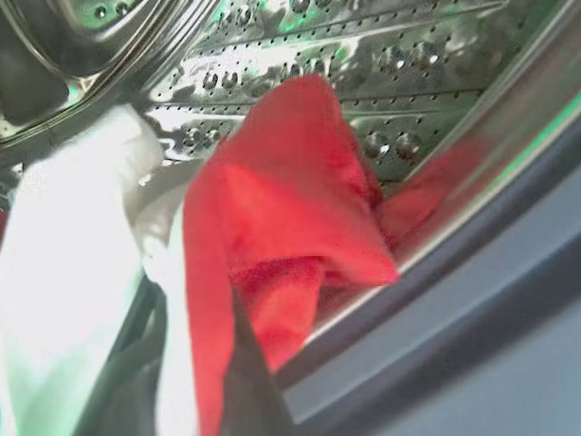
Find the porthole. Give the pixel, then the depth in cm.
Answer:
(539, 235), 13.8 cm

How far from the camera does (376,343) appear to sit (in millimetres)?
157

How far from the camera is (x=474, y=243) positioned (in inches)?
5.91

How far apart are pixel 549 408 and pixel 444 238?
0.172 ft

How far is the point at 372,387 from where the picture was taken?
0.15 meters

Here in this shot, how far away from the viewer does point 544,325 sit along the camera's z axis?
0.436ft

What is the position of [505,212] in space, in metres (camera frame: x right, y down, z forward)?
(0.059, -0.001, 0.145)

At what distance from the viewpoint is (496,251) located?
0.14m

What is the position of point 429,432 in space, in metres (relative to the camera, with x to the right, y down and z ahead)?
(0.039, 0.062, 0.140)

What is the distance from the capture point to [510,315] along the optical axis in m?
0.14

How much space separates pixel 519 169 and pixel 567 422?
2.60 inches

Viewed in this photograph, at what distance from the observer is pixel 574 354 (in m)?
0.13

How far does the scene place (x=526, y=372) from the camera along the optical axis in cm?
13.3

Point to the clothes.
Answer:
(282, 206)
